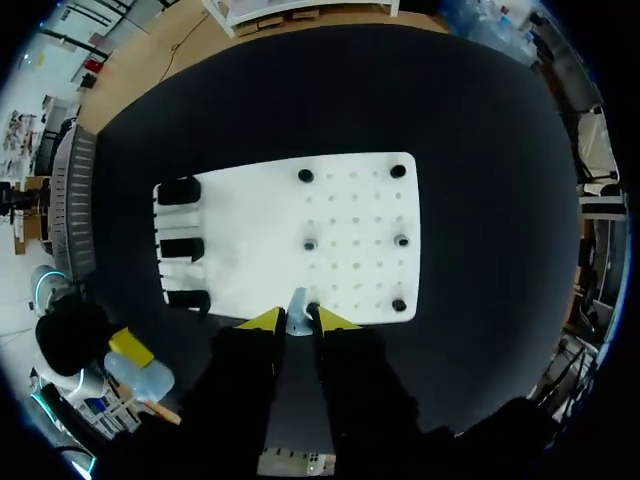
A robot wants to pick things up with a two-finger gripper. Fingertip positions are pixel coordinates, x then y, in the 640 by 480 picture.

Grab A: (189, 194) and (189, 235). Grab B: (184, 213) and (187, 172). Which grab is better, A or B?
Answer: B

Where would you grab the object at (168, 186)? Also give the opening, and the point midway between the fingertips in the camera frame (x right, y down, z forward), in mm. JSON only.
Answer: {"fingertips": [[183, 214], [184, 172]], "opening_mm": 47, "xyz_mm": [-134, -44, 200]}

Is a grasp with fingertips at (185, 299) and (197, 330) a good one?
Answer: No

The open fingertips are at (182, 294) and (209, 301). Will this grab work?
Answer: No

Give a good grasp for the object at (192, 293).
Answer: [[169, 288], [226, 308]]

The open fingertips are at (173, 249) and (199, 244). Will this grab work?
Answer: No

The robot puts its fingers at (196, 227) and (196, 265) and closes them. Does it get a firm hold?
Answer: Yes

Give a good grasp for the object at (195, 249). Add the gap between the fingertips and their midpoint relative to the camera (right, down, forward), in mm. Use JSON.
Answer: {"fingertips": [[185, 226], [188, 265]], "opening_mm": 43, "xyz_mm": [-131, 14, 205]}

